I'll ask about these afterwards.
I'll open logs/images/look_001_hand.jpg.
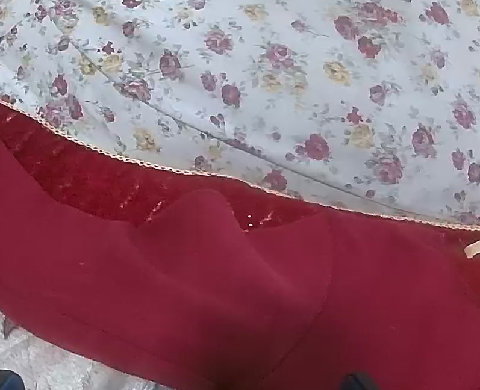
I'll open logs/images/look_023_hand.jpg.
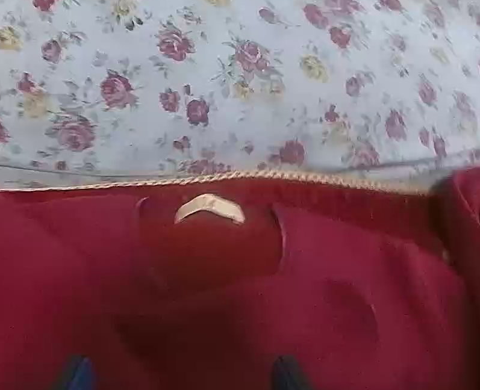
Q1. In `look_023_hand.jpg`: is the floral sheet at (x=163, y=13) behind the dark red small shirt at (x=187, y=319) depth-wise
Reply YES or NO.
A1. YES

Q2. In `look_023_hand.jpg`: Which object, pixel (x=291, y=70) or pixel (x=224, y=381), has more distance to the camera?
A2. Pixel (x=291, y=70)

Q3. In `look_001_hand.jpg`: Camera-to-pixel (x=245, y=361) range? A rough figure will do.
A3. 0.17 m

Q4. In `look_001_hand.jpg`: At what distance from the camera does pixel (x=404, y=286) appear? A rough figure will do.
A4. 0.24 m

